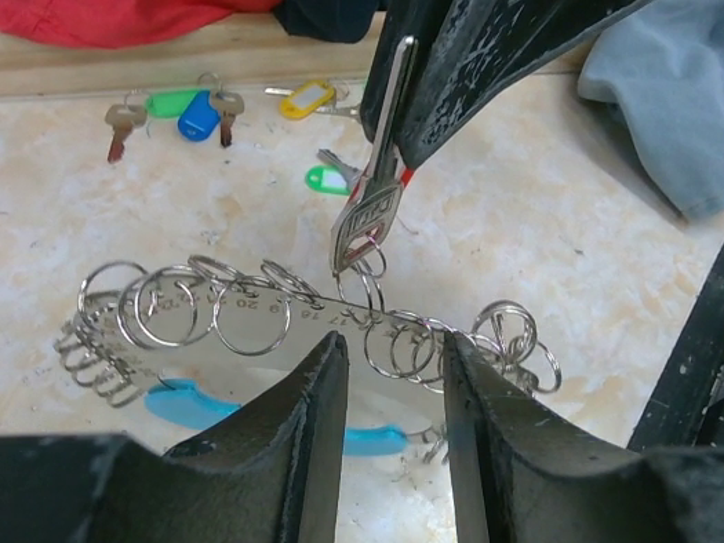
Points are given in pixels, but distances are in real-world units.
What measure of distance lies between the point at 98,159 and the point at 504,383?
0.328 meters

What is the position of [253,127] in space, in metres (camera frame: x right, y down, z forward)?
(-0.076, -0.102, 0.385)

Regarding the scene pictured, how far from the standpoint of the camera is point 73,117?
0.365 metres

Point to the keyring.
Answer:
(250,312)

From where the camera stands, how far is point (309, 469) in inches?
3.13

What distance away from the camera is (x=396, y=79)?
0.102 m

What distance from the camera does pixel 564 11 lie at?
4.75 inches

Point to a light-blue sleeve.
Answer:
[193,403]

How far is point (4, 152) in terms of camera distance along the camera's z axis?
342 mm

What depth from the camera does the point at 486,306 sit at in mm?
334

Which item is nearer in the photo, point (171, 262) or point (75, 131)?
point (171, 262)

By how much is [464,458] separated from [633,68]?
423mm

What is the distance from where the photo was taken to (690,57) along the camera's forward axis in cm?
42.0

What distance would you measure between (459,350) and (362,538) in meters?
0.169

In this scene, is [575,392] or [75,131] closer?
[575,392]

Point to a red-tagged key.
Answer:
(366, 215)

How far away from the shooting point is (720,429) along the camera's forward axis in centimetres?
30.8

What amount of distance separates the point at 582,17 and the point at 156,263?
26.3 cm

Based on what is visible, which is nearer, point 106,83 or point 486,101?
point 486,101

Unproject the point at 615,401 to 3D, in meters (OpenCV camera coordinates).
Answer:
(0.152, 0.078, 0.312)
